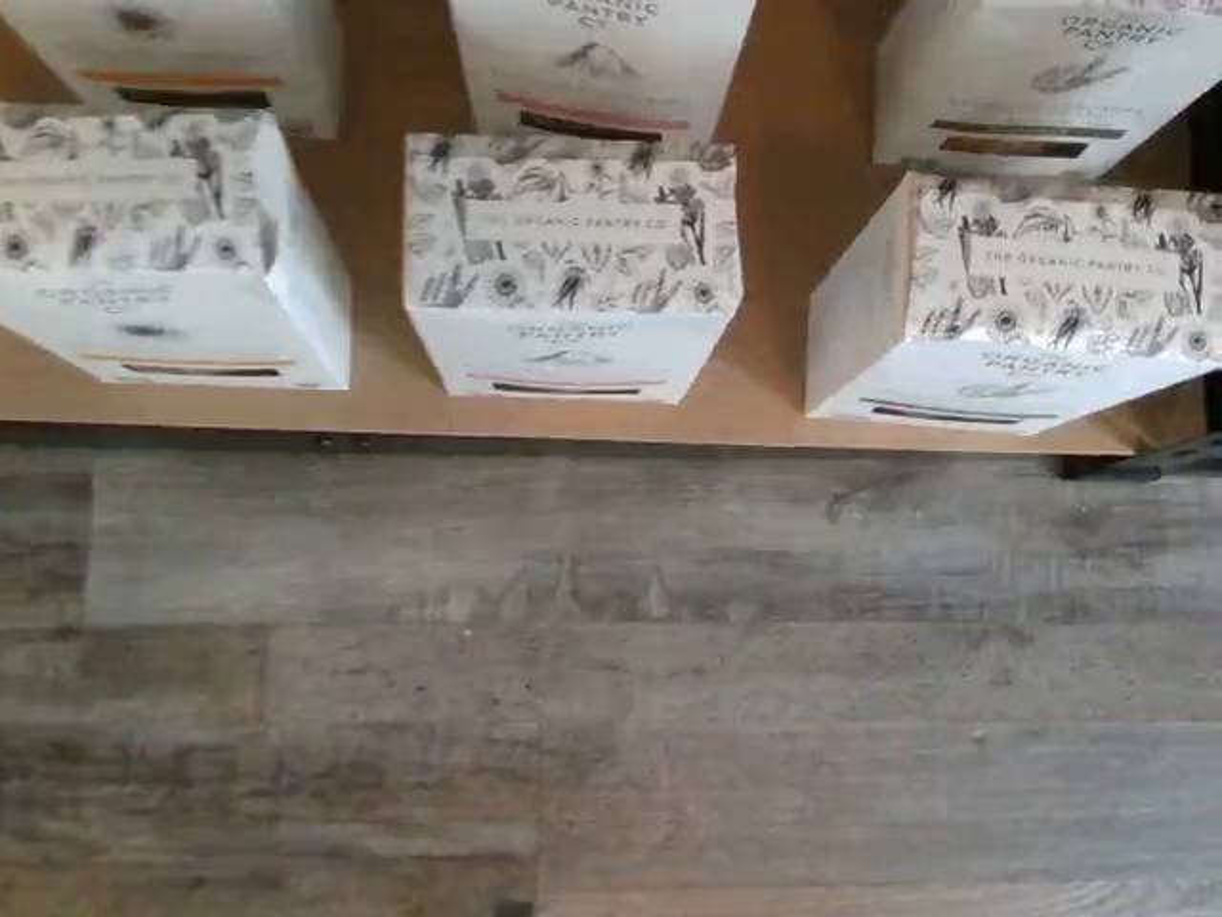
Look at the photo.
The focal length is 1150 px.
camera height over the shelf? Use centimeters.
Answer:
58.1cm
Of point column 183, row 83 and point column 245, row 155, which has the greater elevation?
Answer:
point column 245, row 155
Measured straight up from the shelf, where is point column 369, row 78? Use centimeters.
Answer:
0.0cm
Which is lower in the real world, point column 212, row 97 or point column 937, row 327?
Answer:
point column 212, row 97
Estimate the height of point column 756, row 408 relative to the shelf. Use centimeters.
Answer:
0.0cm
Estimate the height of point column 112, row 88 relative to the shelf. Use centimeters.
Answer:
5.3cm
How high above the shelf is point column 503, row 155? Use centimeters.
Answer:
18.5cm
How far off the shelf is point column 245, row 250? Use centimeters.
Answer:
18.6cm
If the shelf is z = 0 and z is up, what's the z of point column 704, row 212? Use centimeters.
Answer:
18.7cm
